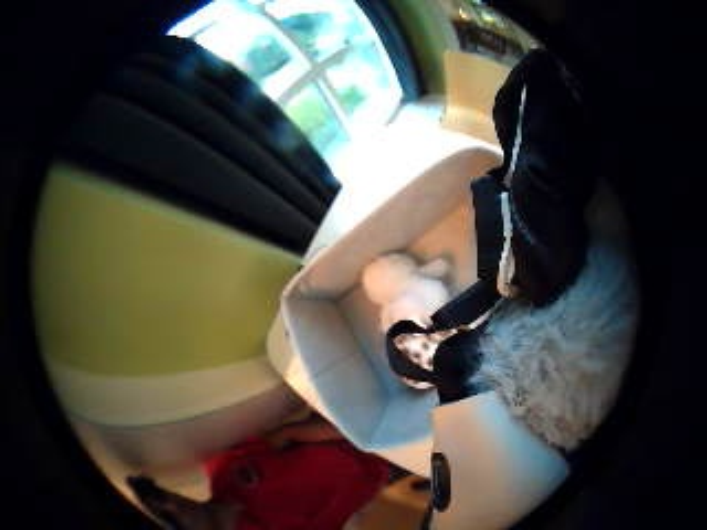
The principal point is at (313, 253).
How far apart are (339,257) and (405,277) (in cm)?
10.6

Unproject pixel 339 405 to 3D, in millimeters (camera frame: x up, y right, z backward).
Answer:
(-202, 33, -177)

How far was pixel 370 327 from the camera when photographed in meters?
0.31

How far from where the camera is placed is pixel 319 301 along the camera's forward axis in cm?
31.4

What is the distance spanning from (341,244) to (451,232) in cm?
24.3

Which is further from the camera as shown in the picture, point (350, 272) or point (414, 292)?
point (350, 272)

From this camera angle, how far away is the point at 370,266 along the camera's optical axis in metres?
0.28

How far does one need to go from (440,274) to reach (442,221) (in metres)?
0.13

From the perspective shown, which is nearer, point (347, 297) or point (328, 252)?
point (328, 252)

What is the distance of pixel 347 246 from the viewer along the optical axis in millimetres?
234

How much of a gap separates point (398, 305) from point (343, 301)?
0.15m

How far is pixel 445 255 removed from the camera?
0.907 feet

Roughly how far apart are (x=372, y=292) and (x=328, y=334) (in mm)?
101

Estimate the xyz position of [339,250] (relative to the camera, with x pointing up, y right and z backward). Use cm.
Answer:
(0.4, 3.5, -23.3)

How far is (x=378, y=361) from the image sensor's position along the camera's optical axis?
27.8 cm

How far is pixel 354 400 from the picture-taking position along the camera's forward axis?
195 millimetres

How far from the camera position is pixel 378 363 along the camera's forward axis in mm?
276

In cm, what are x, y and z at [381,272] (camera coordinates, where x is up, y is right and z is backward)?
(-3.1, 10.7, -26.1)

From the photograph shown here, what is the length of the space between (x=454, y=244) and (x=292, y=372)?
474 mm

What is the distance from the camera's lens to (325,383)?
0.643 ft

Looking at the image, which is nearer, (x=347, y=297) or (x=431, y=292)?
(x=431, y=292)
